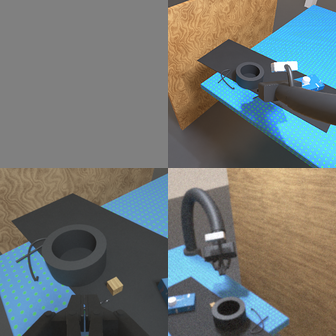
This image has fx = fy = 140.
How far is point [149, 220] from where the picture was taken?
Point [149, 220] appears at a camera distance of 0.341 metres.
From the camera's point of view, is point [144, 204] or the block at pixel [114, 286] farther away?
Depth comparison of the block at pixel [114, 286] and point [144, 204]: the farther is point [144, 204].
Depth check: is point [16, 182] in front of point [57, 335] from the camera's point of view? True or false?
False.
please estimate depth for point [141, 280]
Point [141, 280] lies at roughly 0.232 metres from the camera.
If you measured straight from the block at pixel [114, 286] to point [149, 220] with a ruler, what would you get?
Point [149, 220] lies at a distance from the block at pixel [114, 286] of about 0.214 metres.
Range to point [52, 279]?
The camera's distance to point [52, 279] comes out to 0.253 metres.
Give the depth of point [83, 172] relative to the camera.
From where the picture was taken, point [83, 172] is about 0.644 metres away.
